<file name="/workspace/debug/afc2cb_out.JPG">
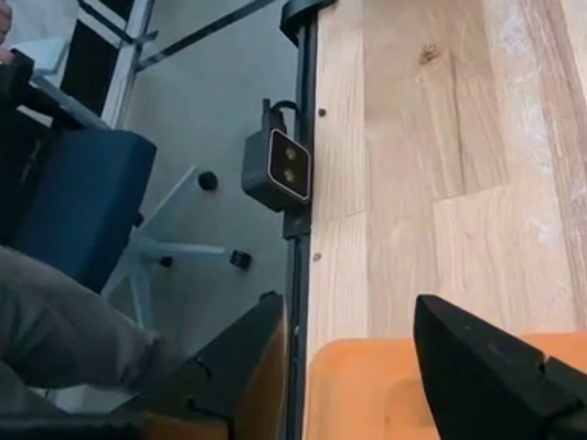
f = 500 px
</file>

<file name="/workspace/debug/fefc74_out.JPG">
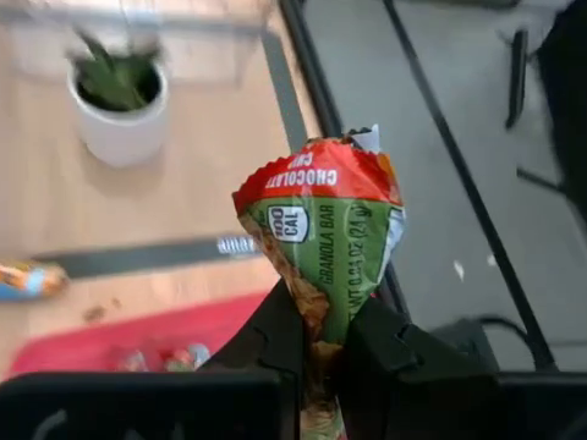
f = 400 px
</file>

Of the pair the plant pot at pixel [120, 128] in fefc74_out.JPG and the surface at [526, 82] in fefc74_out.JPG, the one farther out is the surface at [526, 82] in fefc74_out.JPG.
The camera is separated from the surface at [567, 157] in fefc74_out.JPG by 1.93 m.
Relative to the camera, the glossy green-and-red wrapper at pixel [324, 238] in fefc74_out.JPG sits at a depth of 0.08 m.
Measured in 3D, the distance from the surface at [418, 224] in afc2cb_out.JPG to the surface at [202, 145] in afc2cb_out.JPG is 1.71 m.
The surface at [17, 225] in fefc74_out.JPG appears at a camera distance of 0.31 m.
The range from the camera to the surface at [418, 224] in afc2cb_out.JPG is 0.31 m.
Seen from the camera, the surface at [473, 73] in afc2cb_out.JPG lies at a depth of 0.33 m.
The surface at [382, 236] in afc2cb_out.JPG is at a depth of 0.32 m.
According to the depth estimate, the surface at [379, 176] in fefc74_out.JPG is 0.08 m from the camera.
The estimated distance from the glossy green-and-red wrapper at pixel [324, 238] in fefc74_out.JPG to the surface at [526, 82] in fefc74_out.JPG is 2.50 m.
